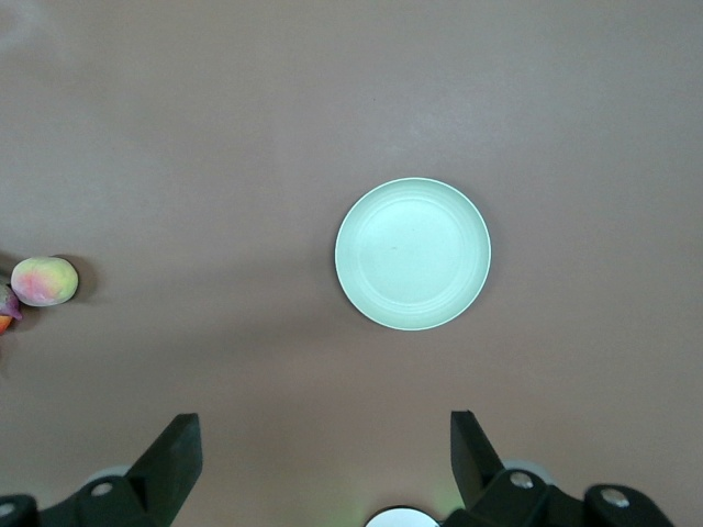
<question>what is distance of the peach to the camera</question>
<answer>Somewhere near 60.7 centimeters.</answer>
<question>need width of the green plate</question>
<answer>Maybe 22.7 centimeters.</answer>
